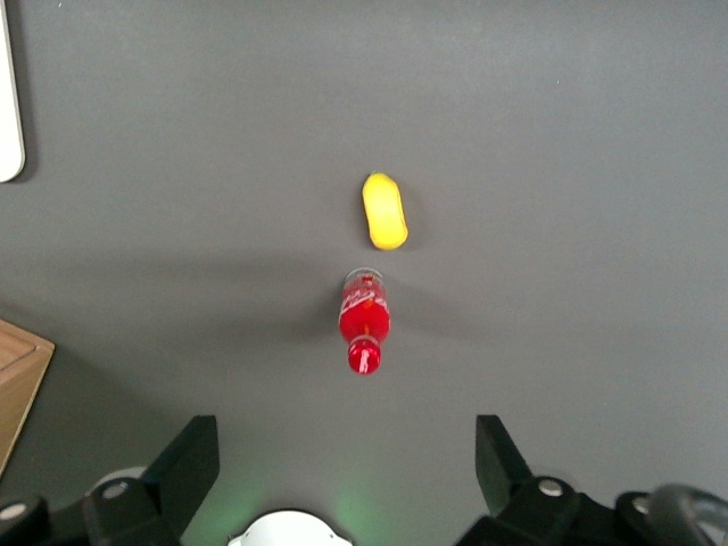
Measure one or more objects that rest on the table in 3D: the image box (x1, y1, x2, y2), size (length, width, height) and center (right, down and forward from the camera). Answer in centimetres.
- red soda bottle: [339, 268, 390, 375]; [4.7, 4.2, 18.3]; [0.1, 3.5, 45.0] cm

